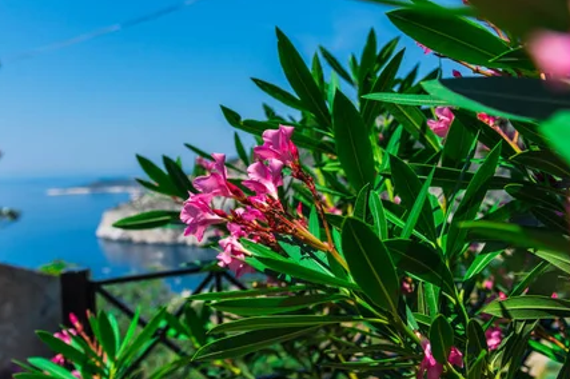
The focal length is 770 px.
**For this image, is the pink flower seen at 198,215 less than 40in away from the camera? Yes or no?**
yes

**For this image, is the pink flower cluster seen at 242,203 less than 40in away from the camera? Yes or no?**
yes

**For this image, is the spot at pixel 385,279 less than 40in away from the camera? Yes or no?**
yes

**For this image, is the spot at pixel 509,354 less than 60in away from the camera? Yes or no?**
yes

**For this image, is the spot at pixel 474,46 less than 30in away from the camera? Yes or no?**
yes

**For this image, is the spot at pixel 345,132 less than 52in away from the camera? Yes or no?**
yes

